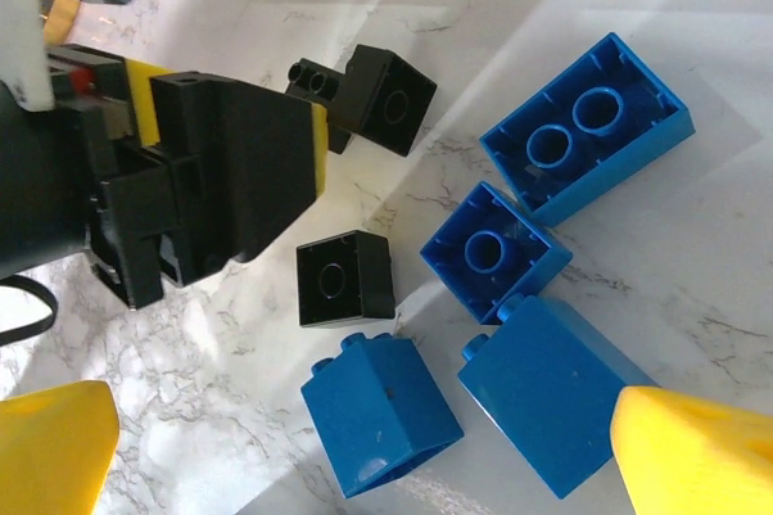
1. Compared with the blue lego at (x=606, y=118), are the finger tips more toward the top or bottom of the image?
The finger tips are nearer the bottom of the image than the blue lego at (x=606, y=118).
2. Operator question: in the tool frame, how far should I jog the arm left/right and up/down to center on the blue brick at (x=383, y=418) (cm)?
You'd move 0.5 cm to the right and 4.7 cm down.
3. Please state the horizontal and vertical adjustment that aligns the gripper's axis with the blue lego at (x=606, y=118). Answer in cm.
In the gripper frame, pointing the fingers straight at the blue lego at (x=606, y=118) calls for a shift of 7.1 cm to the right and 3.6 cm up.
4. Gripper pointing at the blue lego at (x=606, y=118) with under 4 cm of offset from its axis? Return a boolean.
False
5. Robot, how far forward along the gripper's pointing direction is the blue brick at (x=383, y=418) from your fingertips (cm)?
4.3 cm in the pointing direction.
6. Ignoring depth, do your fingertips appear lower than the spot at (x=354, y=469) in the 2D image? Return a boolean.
False.
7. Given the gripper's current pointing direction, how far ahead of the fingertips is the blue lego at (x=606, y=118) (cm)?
Around 7.8 cm to go.
